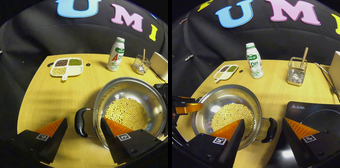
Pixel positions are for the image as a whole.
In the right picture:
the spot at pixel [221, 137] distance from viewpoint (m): 0.078
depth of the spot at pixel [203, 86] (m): 0.485
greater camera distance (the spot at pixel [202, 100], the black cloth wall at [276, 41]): black cloth wall at [276, 41]
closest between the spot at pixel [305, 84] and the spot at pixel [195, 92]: spot at pixel [305, 84]
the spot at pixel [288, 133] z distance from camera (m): 0.091
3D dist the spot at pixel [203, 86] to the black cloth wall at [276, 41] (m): 0.654
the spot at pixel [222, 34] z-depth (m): 0.513
